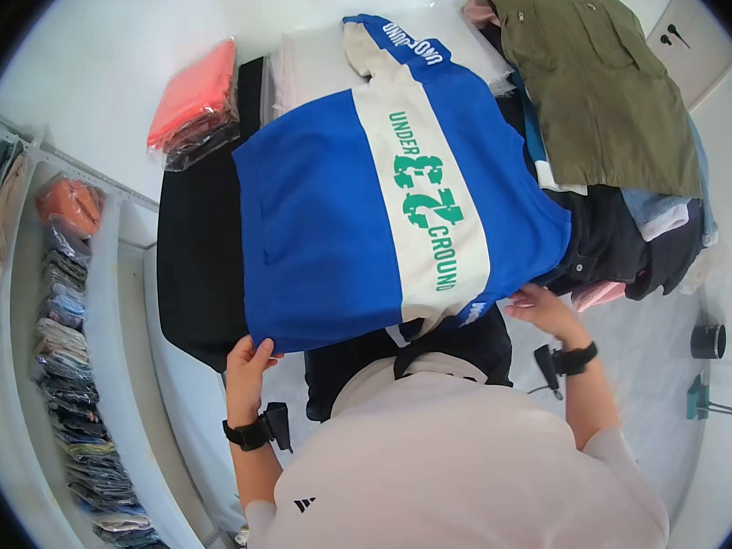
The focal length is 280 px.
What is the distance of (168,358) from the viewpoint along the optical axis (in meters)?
0.94

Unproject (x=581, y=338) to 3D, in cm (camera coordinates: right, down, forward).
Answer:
(30.3, 8.7, 30.2)

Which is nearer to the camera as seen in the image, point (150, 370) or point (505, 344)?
point (505, 344)

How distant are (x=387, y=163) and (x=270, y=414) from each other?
387mm

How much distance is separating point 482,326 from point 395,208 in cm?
29.8

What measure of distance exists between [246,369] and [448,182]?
0.38 meters

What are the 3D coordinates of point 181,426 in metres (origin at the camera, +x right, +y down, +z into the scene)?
(-0.821, 0.649, 0.899)

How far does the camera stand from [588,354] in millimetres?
283

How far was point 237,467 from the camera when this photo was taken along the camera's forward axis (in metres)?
0.29

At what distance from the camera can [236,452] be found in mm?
296

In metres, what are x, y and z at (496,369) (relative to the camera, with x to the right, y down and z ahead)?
(0.236, 0.172, 0.452)

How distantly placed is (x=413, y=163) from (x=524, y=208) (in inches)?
6.56

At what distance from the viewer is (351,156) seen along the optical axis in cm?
38.1

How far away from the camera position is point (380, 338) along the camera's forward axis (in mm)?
616

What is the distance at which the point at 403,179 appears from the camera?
36.7 cm

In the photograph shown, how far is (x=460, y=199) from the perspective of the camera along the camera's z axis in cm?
35.8

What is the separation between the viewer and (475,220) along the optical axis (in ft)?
1.14

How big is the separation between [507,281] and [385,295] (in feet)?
0.58

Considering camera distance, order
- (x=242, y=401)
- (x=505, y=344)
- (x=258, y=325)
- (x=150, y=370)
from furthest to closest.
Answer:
(x=150, y=370)
(x=505, y=344)
(x=258, y=325)
(x=242, y=401)

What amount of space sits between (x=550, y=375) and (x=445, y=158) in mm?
364

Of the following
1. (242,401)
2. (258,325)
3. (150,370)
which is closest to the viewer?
(242,401)

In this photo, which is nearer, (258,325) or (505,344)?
(258,325)

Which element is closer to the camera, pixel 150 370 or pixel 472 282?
pixel 472 282
